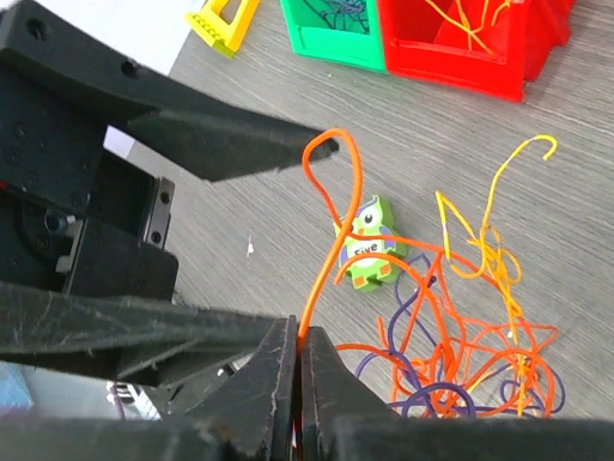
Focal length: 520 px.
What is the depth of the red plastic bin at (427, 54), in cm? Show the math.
True span ≈ 13.0 cm
Edge pixels: (383, 42), (565, 42)
Span in the image = 565 - 383 = 182 px
Depth = focal length × true span / span in the image = 520 × 13.0 / 182 = 37.1 cm
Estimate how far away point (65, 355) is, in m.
0.182
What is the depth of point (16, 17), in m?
0.171
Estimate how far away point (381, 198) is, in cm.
42.2
